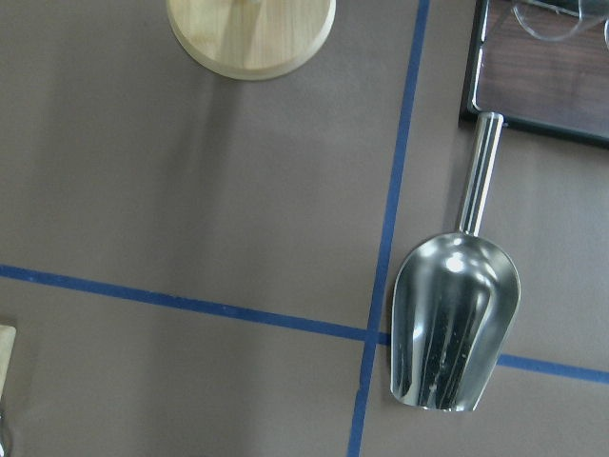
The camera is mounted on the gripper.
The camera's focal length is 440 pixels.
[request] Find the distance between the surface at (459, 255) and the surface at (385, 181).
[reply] 8.9 cm
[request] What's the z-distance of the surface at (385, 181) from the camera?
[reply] 38.4 cm
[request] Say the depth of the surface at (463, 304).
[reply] 34.5 cm
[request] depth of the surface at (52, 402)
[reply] 35.2 cm
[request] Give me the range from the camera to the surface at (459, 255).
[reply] 34.4 cm
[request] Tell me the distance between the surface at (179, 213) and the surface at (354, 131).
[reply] 16.8 cm
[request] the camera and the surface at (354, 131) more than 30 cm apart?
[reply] yes
